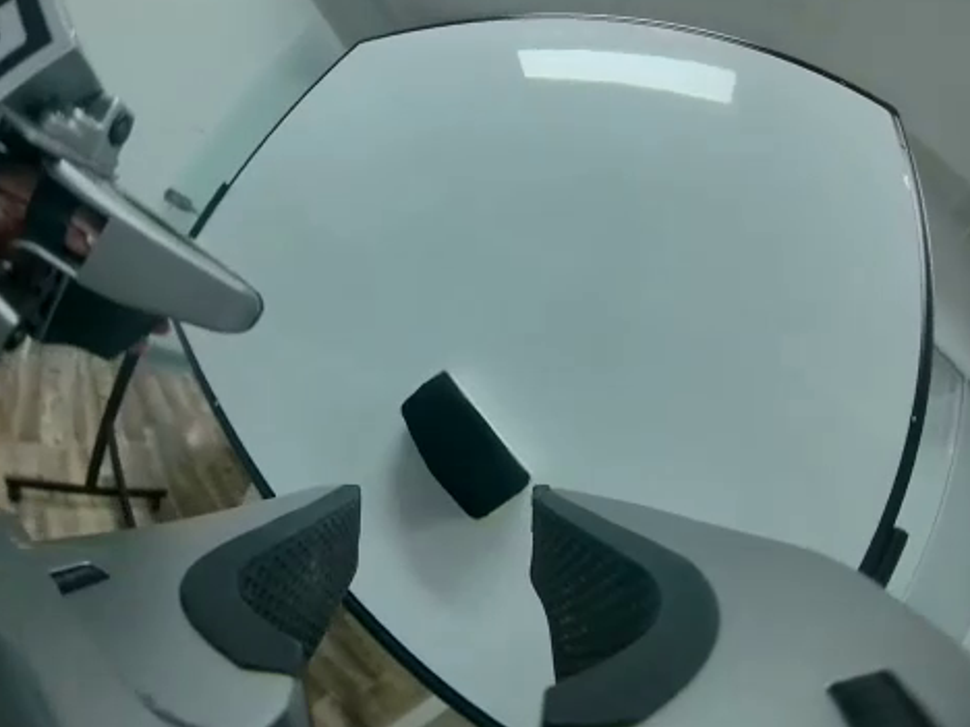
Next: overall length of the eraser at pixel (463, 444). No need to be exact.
10 cm

